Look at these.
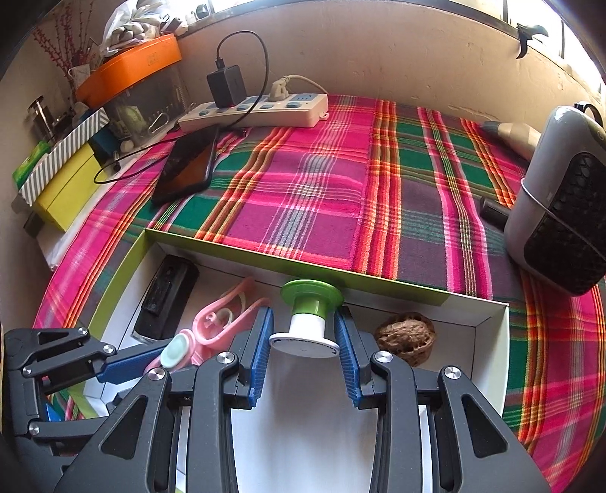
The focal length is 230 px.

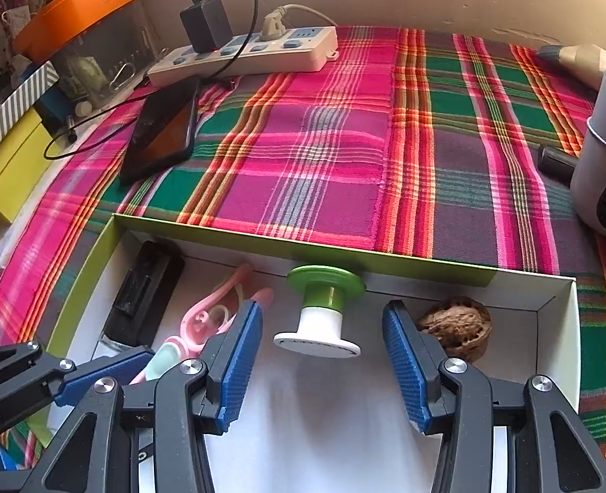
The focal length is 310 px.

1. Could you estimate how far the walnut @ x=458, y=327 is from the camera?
9.7 cm
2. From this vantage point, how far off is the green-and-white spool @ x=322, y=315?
11.0 cm
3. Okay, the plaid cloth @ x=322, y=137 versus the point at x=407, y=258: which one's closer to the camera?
the point at x=407, y=258
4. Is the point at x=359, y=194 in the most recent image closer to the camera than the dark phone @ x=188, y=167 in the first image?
yes
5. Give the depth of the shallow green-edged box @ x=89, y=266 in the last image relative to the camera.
14.7 cm
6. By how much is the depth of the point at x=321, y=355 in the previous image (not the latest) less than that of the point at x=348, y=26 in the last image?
21.8 cm
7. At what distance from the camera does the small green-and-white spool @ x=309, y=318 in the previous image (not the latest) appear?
10.4 cm
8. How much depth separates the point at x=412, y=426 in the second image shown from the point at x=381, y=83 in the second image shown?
13.1 cm
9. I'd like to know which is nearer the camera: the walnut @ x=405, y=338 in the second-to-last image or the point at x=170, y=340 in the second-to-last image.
the walnut @ x=405, y=338 in the second-to-last image
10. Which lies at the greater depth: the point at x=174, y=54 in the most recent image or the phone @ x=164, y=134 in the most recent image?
the point at x=174, y=54 in the most recent image
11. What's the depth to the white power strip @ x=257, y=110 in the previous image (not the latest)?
27.0 cm
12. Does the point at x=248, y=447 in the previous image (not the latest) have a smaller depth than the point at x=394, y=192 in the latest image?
yes
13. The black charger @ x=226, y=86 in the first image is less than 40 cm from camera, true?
yes
